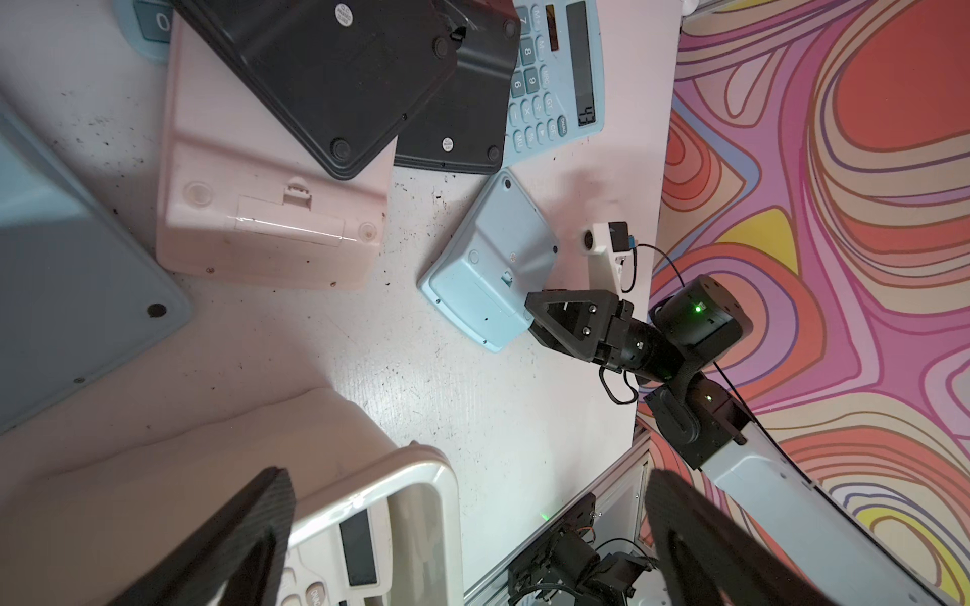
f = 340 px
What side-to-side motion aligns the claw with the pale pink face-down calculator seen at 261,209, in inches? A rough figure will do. Left by 5 inches.
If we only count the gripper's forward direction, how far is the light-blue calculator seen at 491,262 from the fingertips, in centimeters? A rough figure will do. 24 centimeters.
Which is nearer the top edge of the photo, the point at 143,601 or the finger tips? The finger tips.
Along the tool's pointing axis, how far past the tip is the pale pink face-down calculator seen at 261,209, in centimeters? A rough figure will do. 13 centimeters.
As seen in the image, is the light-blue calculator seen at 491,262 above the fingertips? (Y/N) Y.
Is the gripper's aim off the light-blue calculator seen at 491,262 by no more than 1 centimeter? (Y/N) N.
